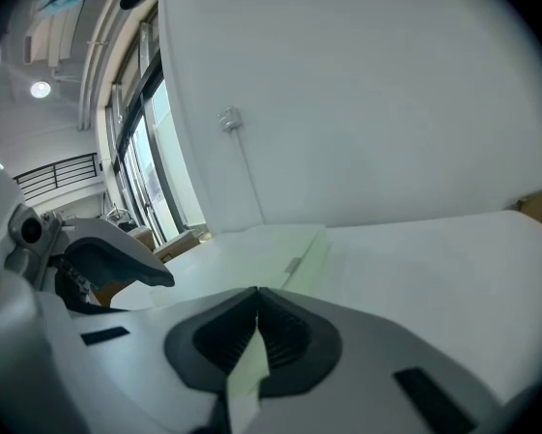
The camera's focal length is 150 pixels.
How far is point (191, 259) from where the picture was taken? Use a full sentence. The image puts point (191, 259) at a depth of 534 mm.
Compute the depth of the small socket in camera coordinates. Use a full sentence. The range from the camera to the small socket is 505 mm.
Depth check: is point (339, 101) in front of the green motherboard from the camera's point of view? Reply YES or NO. I can't find the green motherboard in this picture.
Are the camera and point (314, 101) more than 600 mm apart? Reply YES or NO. NO
